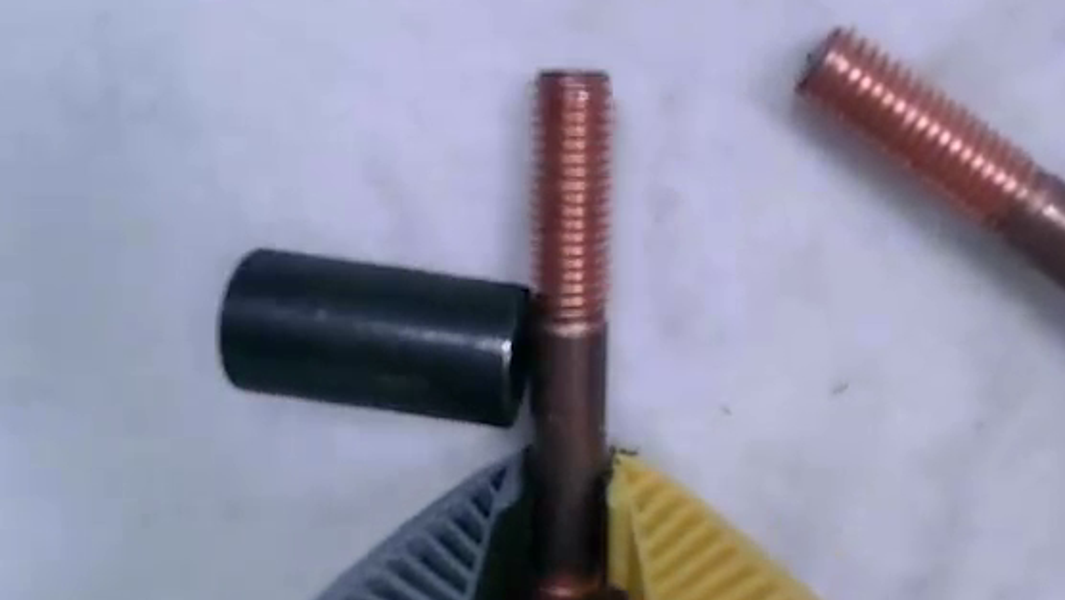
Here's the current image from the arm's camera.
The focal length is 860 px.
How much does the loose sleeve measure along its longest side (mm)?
36
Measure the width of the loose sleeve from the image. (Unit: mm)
18
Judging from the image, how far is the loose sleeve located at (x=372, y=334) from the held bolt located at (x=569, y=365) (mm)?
24
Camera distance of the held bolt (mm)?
107
